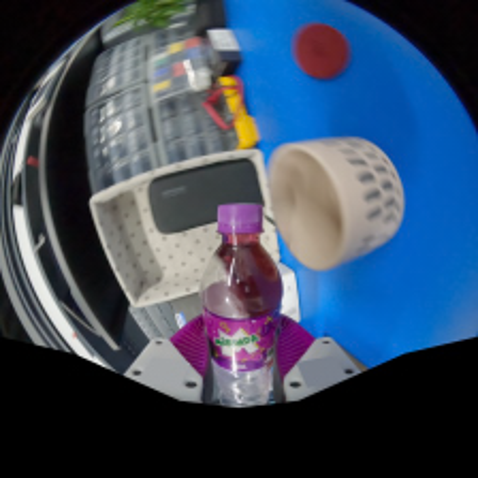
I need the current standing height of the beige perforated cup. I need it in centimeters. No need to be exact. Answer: 9 cm
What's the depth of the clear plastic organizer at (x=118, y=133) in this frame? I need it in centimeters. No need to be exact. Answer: 31 cm
